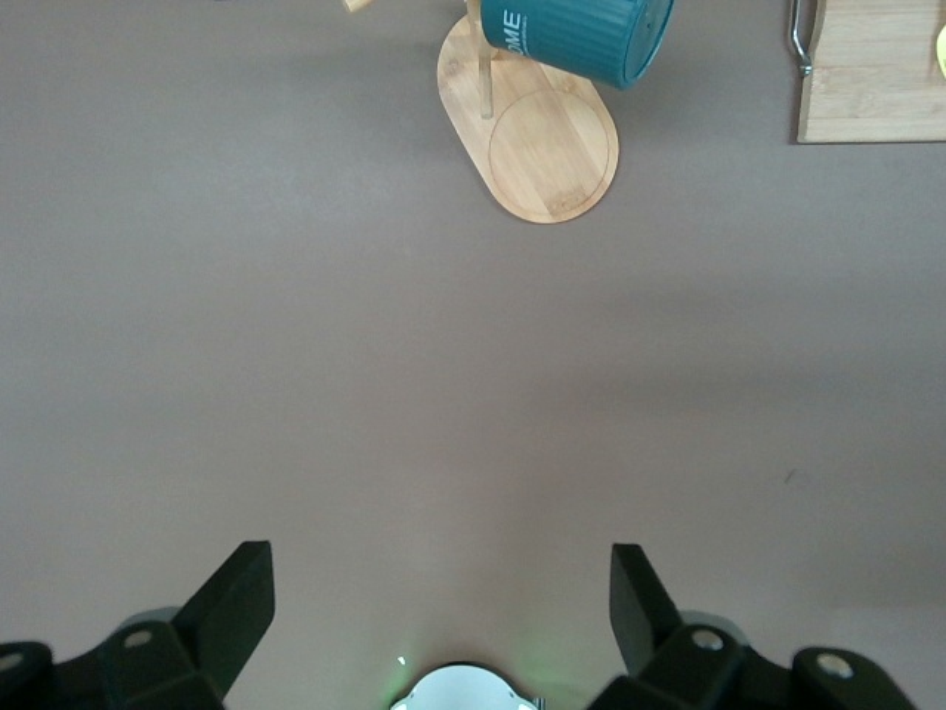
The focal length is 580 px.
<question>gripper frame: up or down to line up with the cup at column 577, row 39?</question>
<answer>up</answer>
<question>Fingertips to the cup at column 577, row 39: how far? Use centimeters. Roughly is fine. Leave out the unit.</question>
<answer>31</answer>
